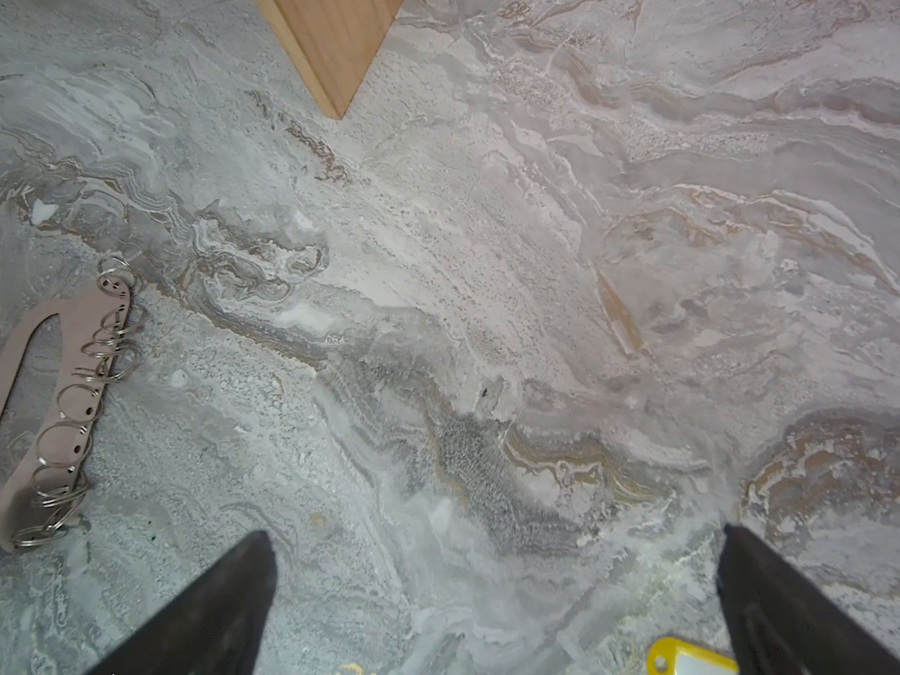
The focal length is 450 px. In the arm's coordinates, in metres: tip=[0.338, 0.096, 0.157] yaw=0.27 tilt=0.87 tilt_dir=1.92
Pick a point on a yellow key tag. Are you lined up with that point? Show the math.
Yellow key tag: pixel (694, 674)
Going straight down, the gripper lands at: (516, 523)
Error right in the image: about 0.076 m
Error up in the image: about -0.057 m
Image right, in the arm's axes = (cos(yaw), sin(yaw)) = (cos(0.27), sin(0.27)) = (0.964, 0.267)
Image up, in the arm's axes = (-sin(yaw), cos(yaw)) = (-0.267, 0.964)
Move = error right * image right + error up * image up = 0.076 * (0.964, 0.267) + (-0.057) * (-0.267, 0.964) = (0.088, -0.035) m
New position = tip + move = (0.338, 0.096) + (0.088, -0.035) = (0.426, 0.061) m
Length of the move = sqrt(0.088^2 + (-0.035)^2) = 0.095 m
Lined up (within 0.02 m)? 0.095 >= 0.02, so no
